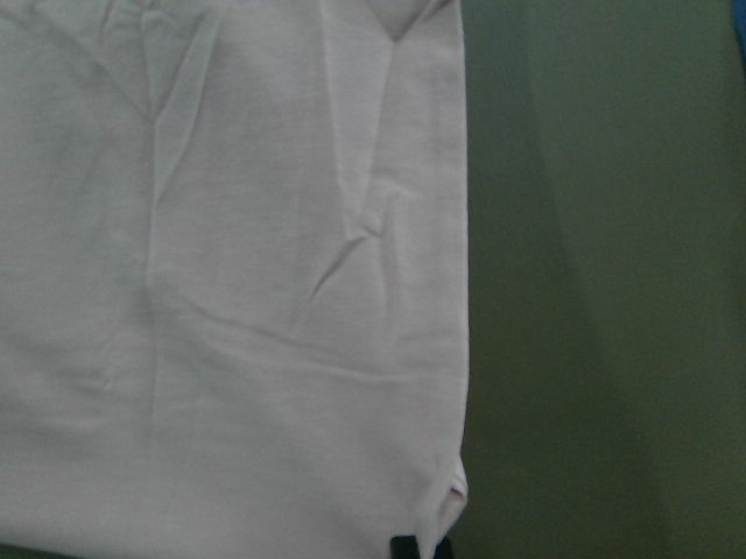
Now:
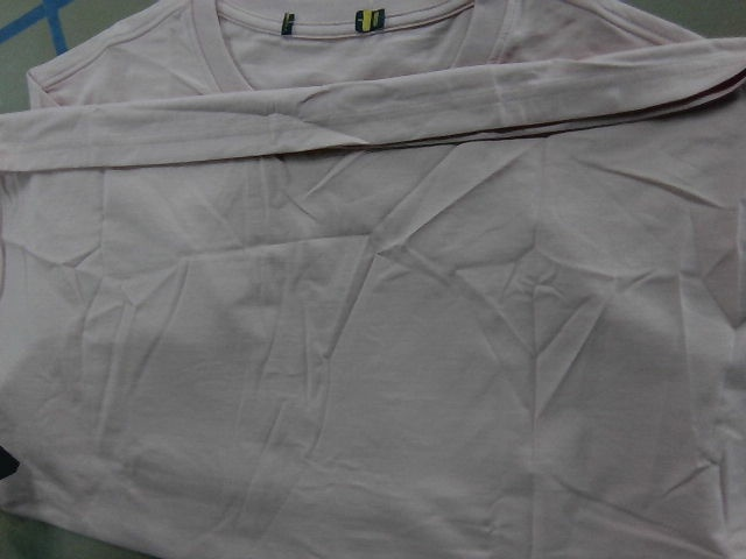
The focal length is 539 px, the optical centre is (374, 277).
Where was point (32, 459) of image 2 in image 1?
out of view
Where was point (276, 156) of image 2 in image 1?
out of view
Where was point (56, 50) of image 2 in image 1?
out of view
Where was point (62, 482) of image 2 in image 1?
out of view
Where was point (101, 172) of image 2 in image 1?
out of view
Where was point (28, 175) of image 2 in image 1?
out of view
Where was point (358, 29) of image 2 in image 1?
out of view
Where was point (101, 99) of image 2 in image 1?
out of view
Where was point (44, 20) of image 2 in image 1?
out of view
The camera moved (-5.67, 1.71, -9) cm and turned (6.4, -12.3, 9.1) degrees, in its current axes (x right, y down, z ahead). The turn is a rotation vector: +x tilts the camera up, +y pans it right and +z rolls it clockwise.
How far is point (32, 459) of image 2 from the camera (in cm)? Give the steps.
In image 1: out of view, so can't triangulate
Estimated depth ≈ 36.6 cm
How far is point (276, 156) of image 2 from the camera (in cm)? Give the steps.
In image 1: out of view, so can't triangulate
Estimated depth ≈ 31.6 cm
